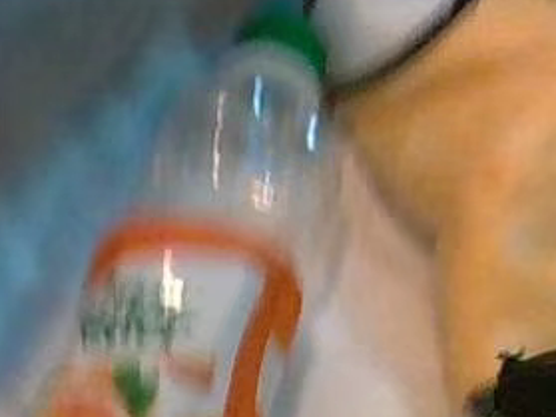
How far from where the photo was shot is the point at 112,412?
155 millimetres

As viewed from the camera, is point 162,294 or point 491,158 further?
point 491,158

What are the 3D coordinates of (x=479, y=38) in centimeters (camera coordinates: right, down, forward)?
(5.2, -4.4, 23.0)

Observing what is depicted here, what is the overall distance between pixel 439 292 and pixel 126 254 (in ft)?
0.258

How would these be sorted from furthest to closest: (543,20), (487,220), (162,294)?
(543,20)
(487,220)
(162,294)

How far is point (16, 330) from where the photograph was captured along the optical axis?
0.201 meters

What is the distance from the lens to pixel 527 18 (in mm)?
235

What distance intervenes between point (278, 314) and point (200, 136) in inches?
2.04

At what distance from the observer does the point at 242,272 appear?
0.602 ft

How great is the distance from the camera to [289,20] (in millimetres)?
245

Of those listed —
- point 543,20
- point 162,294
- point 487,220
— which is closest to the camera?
point 162,294

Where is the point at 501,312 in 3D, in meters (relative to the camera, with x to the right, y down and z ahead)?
(0.052, 0.025, 0.198)

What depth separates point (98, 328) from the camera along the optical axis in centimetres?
16.7

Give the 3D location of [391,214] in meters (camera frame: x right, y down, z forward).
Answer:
(0.029, 0.002, 0.223)

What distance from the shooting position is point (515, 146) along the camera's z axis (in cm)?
21.5

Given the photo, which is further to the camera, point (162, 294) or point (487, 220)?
point (487, 220)

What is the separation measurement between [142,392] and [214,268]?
3.4 centimetres

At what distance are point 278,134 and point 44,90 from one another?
6.3 cm

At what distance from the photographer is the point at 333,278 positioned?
0.230m

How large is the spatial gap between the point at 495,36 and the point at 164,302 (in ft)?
0.389

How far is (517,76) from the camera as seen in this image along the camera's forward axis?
8.86 inches

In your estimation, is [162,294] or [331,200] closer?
[162,294]

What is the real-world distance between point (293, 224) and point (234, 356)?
0.051 metres
